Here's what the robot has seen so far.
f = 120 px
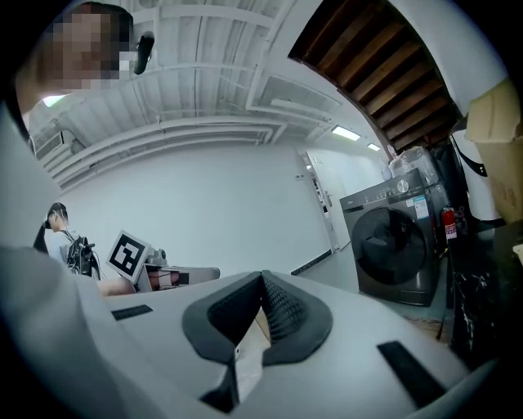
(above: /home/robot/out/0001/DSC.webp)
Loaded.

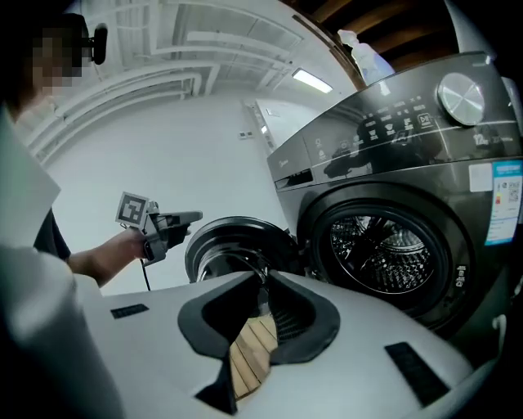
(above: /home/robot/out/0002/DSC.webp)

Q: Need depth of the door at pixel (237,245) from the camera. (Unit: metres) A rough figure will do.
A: 0.4
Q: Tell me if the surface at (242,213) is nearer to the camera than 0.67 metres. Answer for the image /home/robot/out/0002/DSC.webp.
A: No.
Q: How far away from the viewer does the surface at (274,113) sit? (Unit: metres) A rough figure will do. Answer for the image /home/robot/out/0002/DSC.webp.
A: 1.6
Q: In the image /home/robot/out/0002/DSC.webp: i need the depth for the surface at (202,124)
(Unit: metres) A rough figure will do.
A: 1.2
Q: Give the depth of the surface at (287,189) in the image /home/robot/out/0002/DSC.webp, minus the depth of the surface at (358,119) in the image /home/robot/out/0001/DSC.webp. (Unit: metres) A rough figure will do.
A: -1.6
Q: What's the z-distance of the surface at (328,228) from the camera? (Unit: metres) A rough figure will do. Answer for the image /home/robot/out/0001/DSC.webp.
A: 2.1
